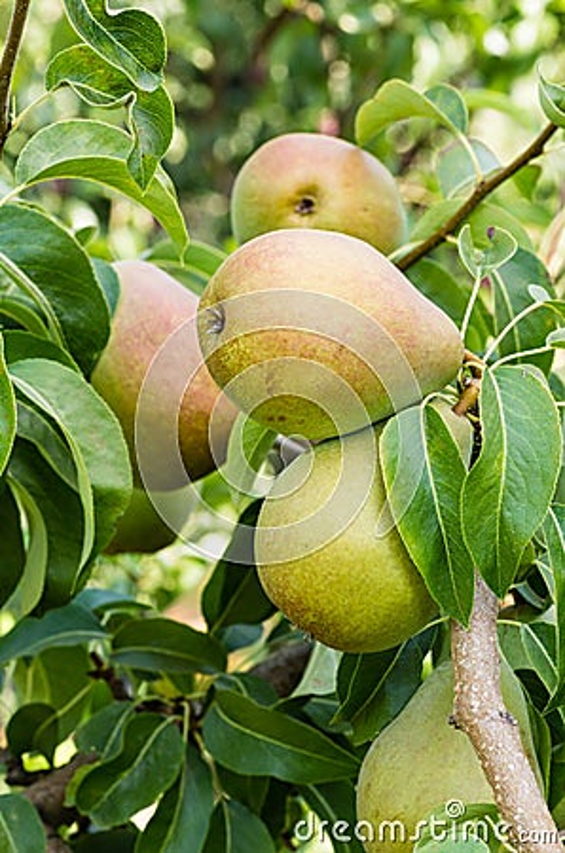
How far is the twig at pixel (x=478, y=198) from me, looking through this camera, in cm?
Roughly 90.8 cm.

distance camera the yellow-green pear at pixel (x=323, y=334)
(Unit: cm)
Roughly 70.5 cm.

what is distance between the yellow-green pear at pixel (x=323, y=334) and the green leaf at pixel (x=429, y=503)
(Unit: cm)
Roughly 6.6 cm.

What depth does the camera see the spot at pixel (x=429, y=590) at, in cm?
Roughly 68.5 cm.

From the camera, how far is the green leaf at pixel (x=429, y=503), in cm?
Roughly 69.8 cm.

